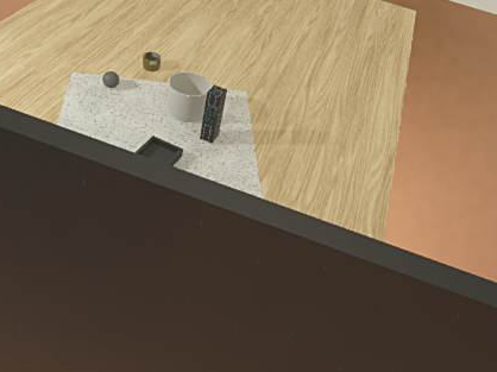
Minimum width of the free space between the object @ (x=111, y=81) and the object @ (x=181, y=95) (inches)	5.1
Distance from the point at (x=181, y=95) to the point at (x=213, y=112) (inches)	3.6
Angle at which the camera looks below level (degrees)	42
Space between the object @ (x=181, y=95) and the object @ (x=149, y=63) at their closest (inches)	5.3
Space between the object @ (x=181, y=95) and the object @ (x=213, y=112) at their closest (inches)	1.2
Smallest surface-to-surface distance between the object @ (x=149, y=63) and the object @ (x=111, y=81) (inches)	4.0
